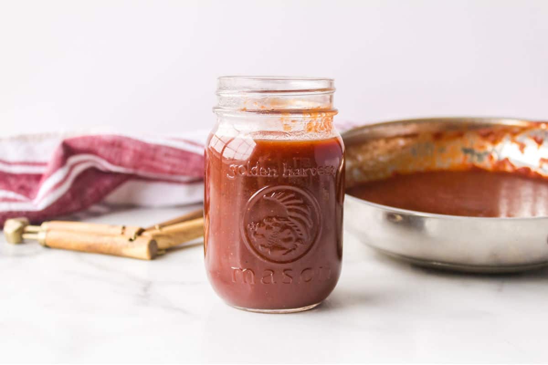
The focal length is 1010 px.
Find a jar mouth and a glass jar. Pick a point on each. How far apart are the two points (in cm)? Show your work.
Jar mouth: at (273, 86), depth ≈ 55.7 cm
Glass jar: at (273, 193), depth ≈ 55.1 cm
Offset across the image ≈ 5.9 cm
Depth offset = 55.7 − 55.1 = 0.6 cm
Total distance = √(offset across the image² + depth offset²) = √(5.9² + 0.6²) = 5.9 cm
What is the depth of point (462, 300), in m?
0.601
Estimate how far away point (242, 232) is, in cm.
55.7
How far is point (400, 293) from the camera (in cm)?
61.4
